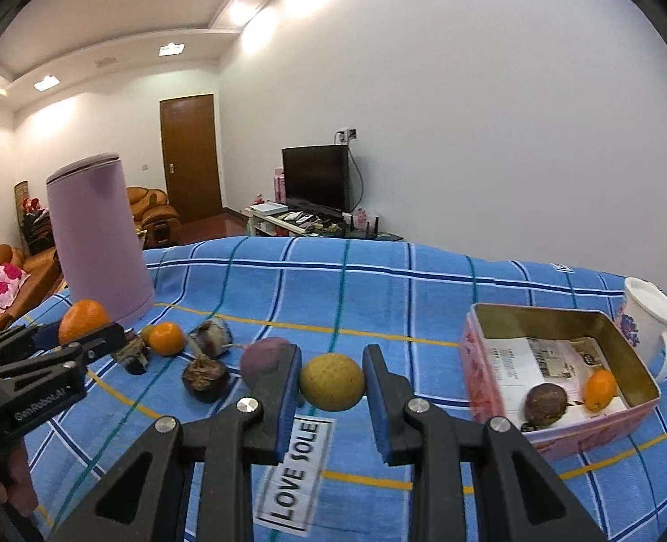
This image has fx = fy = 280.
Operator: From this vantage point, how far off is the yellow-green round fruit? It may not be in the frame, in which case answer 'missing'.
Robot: about 100 millimetres
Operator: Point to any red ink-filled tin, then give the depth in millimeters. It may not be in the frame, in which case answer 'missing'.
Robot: missing
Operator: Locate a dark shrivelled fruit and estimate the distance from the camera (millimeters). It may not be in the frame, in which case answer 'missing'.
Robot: [205, 379], 195 millimetres
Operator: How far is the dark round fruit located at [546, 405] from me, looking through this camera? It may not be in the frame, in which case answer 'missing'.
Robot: about 144 millimetres
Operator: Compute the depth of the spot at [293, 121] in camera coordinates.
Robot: about 2149 millimetres
